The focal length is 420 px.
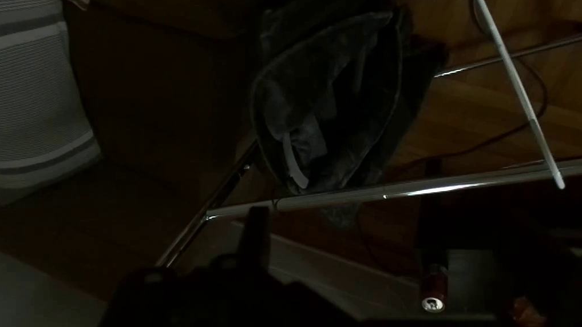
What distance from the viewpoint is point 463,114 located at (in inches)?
50.89

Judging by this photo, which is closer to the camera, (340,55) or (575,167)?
(575,167)

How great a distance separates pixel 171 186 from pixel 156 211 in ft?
0.30

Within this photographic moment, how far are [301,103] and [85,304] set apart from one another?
3.965 ft

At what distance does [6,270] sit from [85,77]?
89.6cm

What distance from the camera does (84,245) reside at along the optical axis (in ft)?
3.96

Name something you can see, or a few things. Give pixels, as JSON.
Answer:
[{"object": "dark garment", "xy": [322, 96]}]

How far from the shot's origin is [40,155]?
3.975 ft

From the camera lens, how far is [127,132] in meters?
1.24

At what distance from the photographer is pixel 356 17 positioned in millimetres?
850

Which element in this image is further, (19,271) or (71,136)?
(19,271)

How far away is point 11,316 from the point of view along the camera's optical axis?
4.690 feet

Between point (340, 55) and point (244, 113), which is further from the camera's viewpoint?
point (244, 113)

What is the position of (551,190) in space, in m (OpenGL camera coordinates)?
(0.828, -0.085, -1.310)

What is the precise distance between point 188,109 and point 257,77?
490 millimetres

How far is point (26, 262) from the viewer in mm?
1298

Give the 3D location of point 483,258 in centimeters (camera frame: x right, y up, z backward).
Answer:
(48.7, -24.0, -104.0)

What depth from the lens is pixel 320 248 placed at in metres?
1.84
